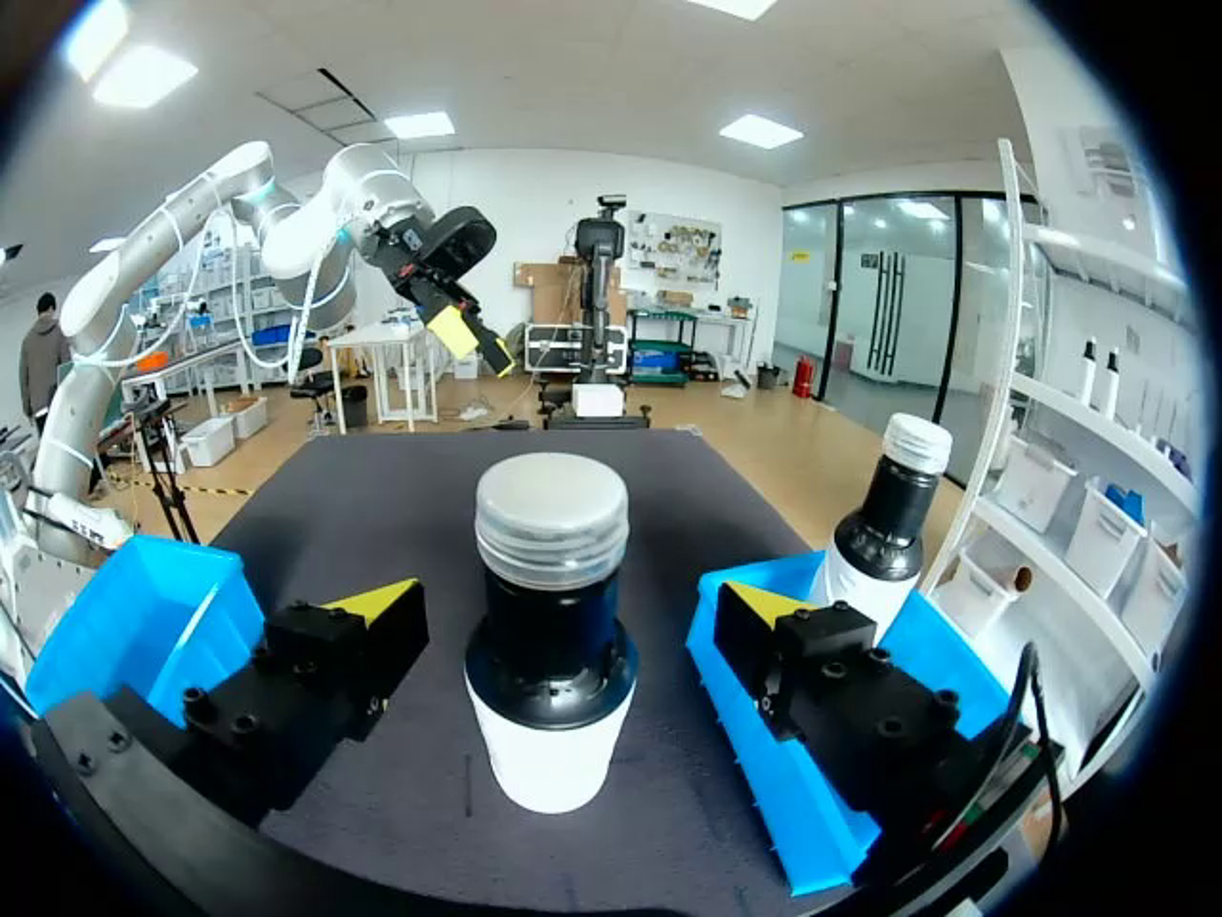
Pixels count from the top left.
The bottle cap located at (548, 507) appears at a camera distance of four inches.
